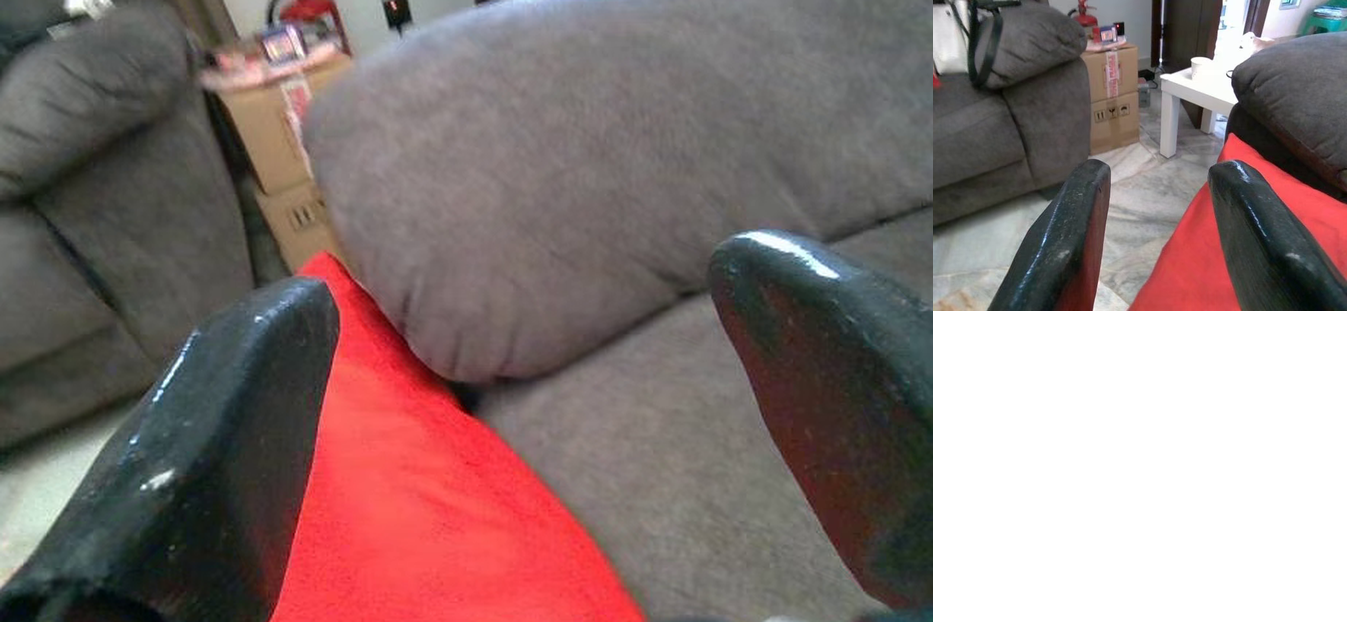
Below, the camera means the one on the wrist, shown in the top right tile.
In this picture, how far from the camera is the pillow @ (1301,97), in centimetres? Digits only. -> 36.1
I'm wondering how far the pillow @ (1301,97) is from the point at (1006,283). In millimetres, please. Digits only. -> 410
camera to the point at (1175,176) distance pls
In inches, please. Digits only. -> 39.8
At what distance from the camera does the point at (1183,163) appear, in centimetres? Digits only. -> 107.1
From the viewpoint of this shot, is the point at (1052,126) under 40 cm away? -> no
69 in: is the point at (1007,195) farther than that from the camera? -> no
